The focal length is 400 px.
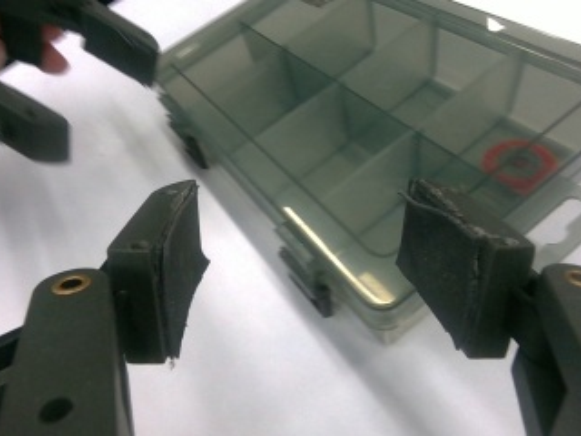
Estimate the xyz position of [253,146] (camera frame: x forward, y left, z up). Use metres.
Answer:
(0.169, 0.016, 0.031)

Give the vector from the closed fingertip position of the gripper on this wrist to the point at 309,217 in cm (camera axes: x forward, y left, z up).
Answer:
(3.1, -0.3, 0.7)

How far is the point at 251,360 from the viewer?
0.554ft

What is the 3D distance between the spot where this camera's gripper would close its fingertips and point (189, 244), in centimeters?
3.5

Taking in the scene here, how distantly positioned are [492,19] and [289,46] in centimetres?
9.9

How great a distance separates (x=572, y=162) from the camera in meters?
0.14

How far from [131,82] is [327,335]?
0.26m

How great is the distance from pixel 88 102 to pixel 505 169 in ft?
0.99

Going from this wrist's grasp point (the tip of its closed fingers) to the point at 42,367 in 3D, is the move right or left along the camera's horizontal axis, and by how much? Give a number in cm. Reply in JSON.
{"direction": "left", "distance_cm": 3.7}

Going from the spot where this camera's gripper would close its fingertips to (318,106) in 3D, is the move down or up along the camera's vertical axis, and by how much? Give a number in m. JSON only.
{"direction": "up", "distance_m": 0.060}

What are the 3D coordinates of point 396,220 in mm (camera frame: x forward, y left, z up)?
(187, -50, -1)

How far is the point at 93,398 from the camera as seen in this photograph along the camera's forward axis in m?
0.05

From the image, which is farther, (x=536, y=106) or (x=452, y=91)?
(x=452, y=91)

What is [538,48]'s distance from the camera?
17.0 cm

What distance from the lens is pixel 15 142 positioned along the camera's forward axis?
13.8cm

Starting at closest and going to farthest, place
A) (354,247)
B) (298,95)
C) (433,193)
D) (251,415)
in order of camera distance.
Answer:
1. (433,193)
2. (354,247)
3. (251,415)
4. (298,95)

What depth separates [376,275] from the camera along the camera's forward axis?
126mm

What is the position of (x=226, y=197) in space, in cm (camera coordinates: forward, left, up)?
(22.2, 3.7, 1.2)

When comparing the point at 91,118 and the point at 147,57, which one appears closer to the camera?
the point at 147,57

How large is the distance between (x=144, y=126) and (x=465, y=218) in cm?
24.9

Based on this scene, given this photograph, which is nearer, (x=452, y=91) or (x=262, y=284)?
(x=262, y=284)

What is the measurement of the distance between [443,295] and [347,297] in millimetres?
51

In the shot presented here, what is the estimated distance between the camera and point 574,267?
0.240ft

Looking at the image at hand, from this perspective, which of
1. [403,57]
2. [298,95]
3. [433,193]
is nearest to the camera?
[433,193]

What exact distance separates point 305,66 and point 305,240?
0.349ft

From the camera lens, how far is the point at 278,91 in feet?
0.75

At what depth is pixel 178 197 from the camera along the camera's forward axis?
3.51 inches
